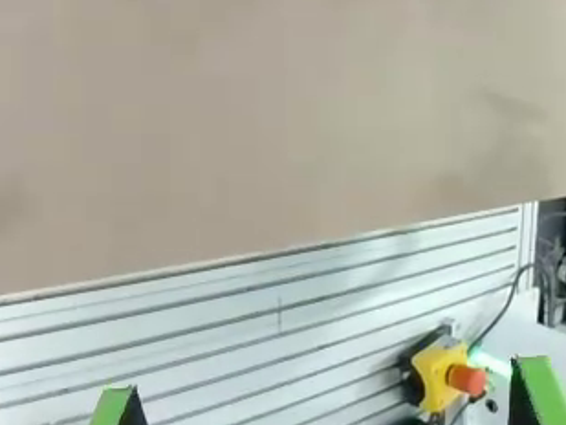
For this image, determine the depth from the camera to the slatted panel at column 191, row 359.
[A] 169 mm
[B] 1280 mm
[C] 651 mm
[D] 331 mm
[C] 651 mm
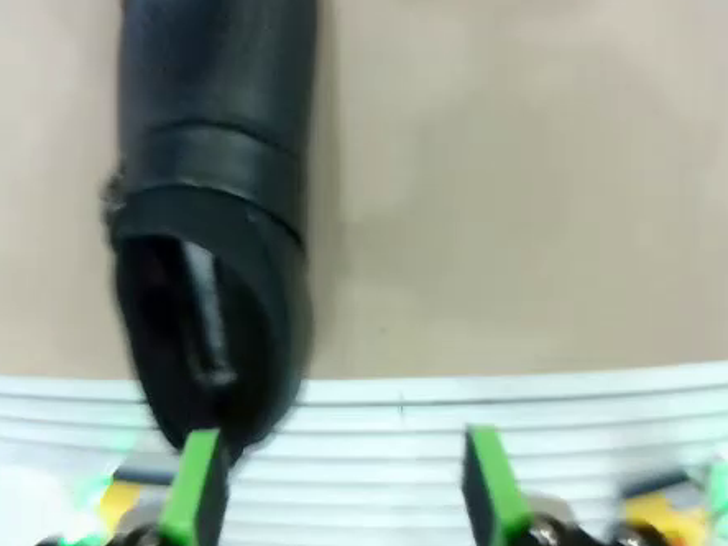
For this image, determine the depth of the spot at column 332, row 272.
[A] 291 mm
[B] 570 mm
[A] 291 mm
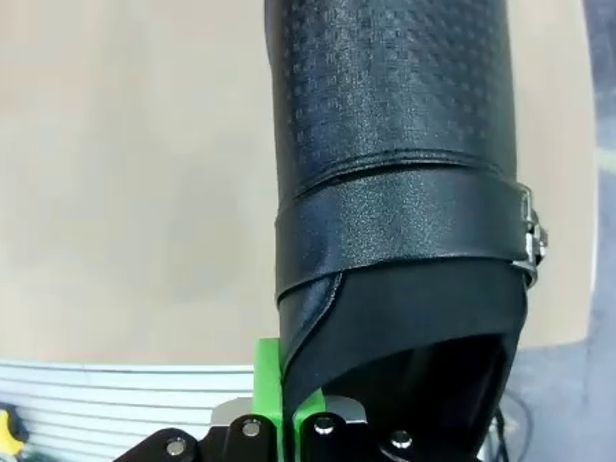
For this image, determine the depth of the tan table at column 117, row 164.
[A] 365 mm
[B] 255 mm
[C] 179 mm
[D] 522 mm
[A] 365 mm
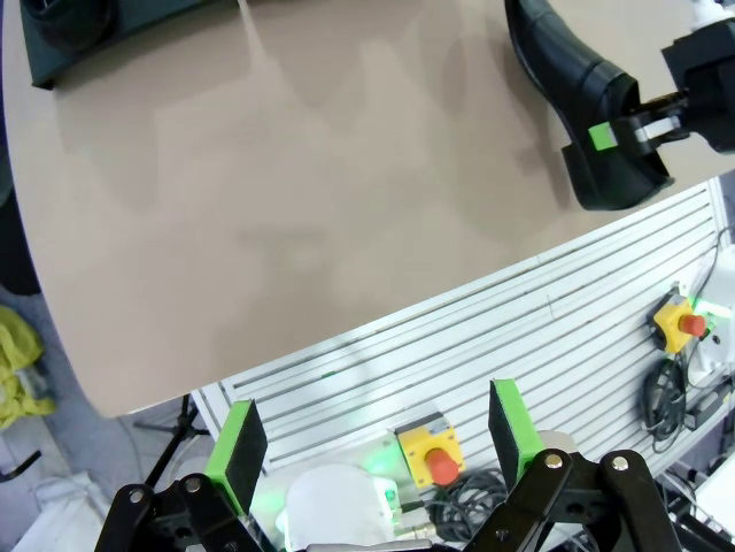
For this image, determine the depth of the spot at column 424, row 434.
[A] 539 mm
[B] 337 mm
[A] 539 mm
